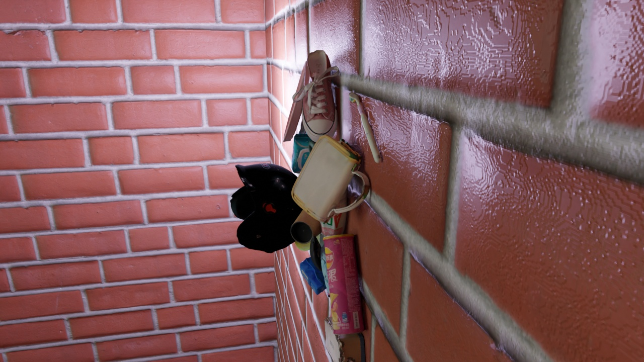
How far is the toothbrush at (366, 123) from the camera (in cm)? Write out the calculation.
Edges: (352, 91), (380, 161)
Real size across the line of sight: about 14.3 cm
Apparent size = sqrt((380 - 352)^2 + (161 - 91)^2) = 75 px
Focal length: about 460 px
Distance = focal length * real size / apparent size = 460 * 14.3 / 75 = 87.7 cm
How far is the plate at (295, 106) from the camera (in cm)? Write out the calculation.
Edges: (305, 62), (286, 141)
Real size across the line of sight: about 22.5 cm
Apparent size = sqrt((305 - 286)^2 + (141 - 62)^2) = 81 px
Distance = focal length * real size / apparent size = 460 * 22.5 / 81 = 127.8 cm
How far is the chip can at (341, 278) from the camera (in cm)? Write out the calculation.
Edges: (337, 234), (349, 334)
Real size across the line of sight: about 22.0 cm
Apparent size = sqrt((349 - 337)^2 + (334 - 234)^2) = 101 px
Distance = focal length * real size / apparent size = 460 * 22.0 / 101 = 100.2 cm
